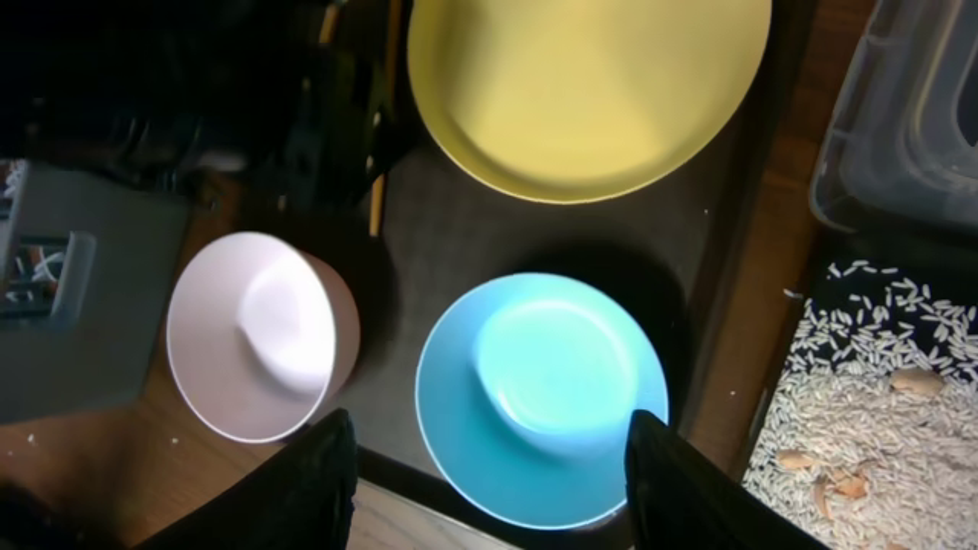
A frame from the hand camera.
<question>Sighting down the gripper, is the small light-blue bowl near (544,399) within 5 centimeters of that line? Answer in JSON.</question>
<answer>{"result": false}</answer>
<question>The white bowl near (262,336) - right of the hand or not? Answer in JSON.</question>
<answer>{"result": false}</answer>
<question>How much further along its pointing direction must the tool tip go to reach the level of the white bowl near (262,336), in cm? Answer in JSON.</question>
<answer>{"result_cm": 21.0}</answer>
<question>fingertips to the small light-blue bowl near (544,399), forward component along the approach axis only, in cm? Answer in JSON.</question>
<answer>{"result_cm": 14.5}</answer>
